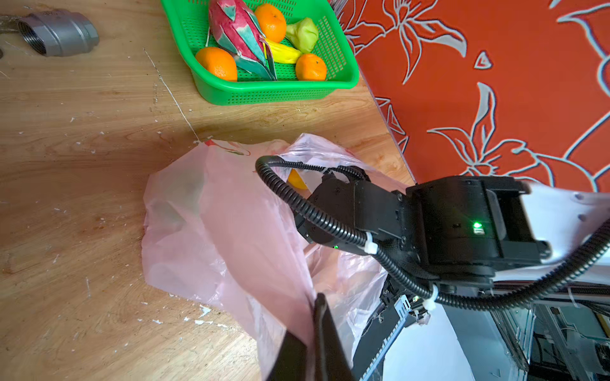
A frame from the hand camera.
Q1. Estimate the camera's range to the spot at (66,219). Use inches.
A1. about 9.8 in

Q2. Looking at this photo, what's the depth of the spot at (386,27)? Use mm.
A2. about 675 mm

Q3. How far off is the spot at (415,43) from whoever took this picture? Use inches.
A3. about 24.9 in

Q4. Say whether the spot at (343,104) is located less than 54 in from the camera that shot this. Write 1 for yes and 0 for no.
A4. 1

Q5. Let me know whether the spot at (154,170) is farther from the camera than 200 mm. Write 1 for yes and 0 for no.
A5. 1

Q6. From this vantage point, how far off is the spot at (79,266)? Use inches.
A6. about 9.6 in

